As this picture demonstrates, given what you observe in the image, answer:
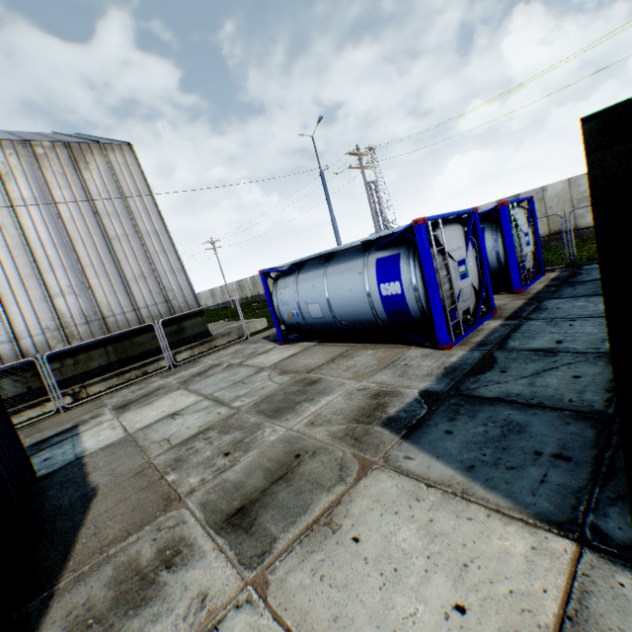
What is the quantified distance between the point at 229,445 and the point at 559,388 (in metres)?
5.29

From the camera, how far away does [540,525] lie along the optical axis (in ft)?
8.87

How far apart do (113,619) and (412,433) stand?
378 centimetres

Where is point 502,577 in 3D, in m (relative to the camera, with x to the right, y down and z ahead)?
(1.41, 1.98, 2.40)

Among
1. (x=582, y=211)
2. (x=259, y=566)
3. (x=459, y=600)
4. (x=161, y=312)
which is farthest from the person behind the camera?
(x=582, y=211)

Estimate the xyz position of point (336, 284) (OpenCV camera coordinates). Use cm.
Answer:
(59, -91, 927)

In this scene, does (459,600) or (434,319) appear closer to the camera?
(459,600)

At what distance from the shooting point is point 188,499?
438 centimetres

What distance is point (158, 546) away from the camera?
366 centimetres

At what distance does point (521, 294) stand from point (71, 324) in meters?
17.3

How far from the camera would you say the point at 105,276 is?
47.9 feet

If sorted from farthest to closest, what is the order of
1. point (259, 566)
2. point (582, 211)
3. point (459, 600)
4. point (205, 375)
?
point (582, 211) > point (205, 375) > point (259, 566) > point (459, 600)

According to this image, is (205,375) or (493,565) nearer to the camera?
(493,565)

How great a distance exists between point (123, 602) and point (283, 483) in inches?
74.8

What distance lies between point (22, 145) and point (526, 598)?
69.3ft

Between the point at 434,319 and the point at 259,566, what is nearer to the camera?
the point at 259,566

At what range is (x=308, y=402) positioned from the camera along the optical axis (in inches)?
254

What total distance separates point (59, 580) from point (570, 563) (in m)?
5.06

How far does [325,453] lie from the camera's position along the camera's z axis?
456 cm

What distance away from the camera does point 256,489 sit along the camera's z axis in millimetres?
4195

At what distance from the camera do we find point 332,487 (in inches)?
151

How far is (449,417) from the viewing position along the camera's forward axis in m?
4.62

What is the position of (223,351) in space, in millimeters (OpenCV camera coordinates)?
(-4230, 1606, 14477)
